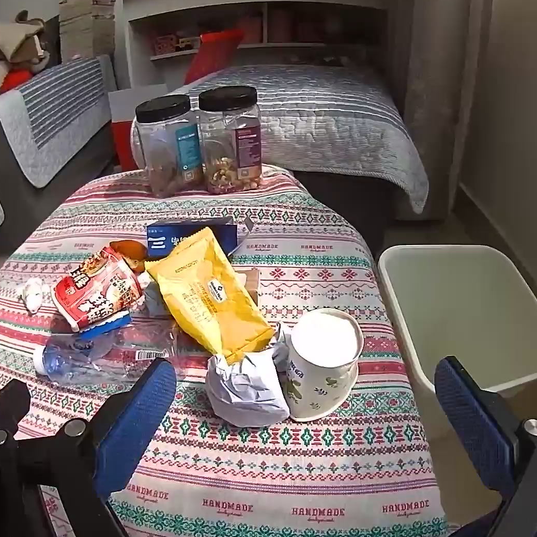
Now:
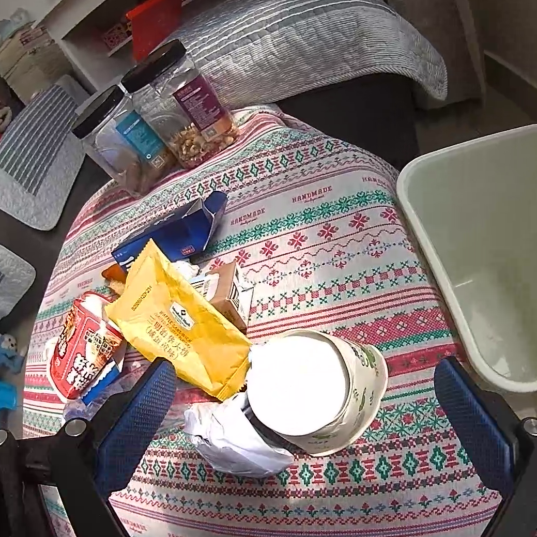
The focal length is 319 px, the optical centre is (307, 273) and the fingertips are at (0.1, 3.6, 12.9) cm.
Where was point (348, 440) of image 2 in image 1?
[323, 413]
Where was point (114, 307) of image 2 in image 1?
[157, 264]
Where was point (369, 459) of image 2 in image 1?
[338, 429]
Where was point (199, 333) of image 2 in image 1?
[227, 307]
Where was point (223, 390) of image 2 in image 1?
[230, 358]
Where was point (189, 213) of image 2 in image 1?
[230, 224]
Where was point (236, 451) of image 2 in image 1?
[250, 398]
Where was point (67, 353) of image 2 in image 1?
[86, 287]
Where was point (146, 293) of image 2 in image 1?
[191, 264]
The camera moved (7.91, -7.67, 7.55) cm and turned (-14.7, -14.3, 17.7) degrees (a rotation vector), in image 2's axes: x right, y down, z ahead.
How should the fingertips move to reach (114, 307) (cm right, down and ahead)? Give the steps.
Same point in image 1: (157, 264)
Lens distortion: too large to triangulate
Estimated depth: about 22.6 cm
Right of the camera: about -15.8 cm
Down from the camera: about 2.8 cm
Offset = (right, down, depth) - fingertips = (-15.8, 2.8, 22.6) - (0.1, 3.6, 12.9) = (-15.9, -0.8, 9.7) cm
Would the fingertips close on that exact spot? no
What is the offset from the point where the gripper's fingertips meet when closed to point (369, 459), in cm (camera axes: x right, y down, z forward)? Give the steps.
Same point in image 1: (338, 429)
Lens distortion: too large to triangulate
Estimated depth: about 18.1 cm
Right of the camera: about 4.1 cm
Down from the camera: about 12.2 cm
Offset = (right, down, depth) - fingertips = (4.1, 12.2, 18.1) - (0.1, 3.6, 12.9) = (4.0, 8.6, 5.2) cm
Would the fingertips close on that exact spot? no
